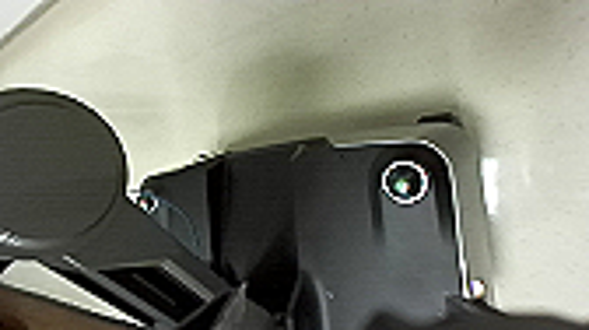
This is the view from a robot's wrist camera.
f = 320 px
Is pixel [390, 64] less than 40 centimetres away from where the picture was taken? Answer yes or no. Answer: No.
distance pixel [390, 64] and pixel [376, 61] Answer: 31 millimetres.
